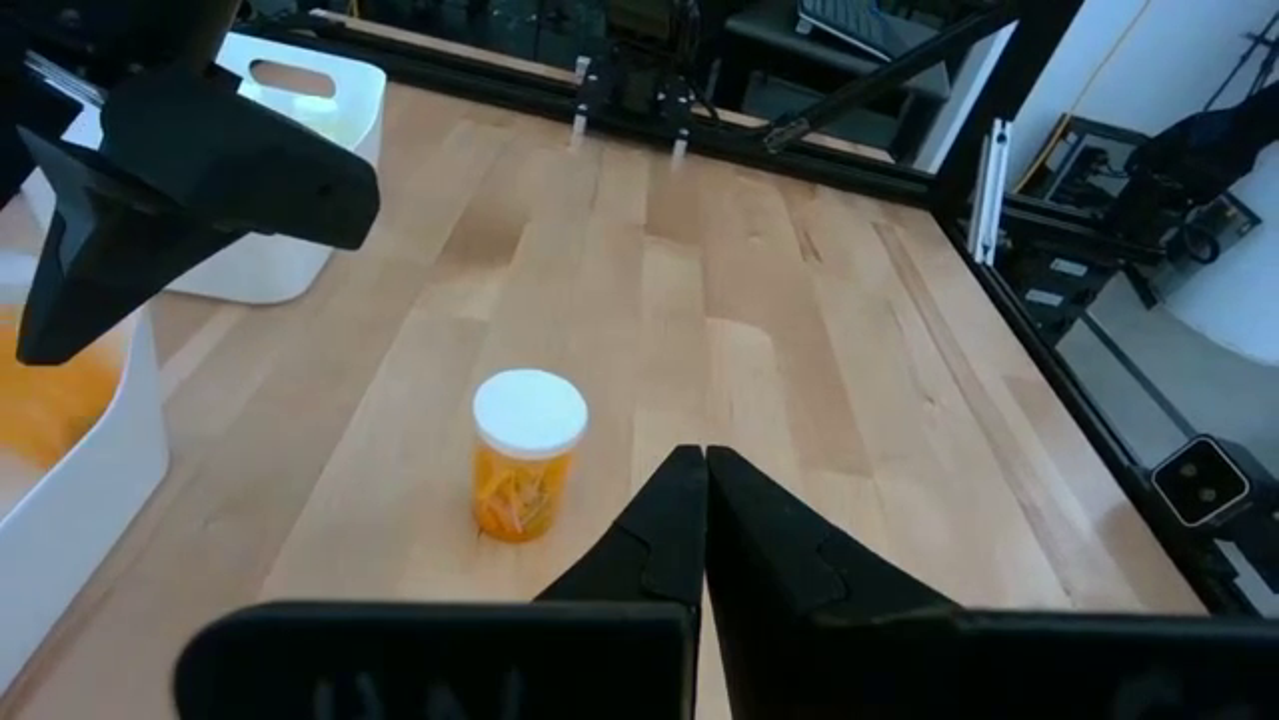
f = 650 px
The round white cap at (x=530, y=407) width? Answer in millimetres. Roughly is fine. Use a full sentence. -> The real width of the round white cap at (x=530, y=407) is roughly 44mm.
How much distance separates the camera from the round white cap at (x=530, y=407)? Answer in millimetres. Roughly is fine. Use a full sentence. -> The camera is separated from the round white cap at (x=530, y=407) by 259mm.
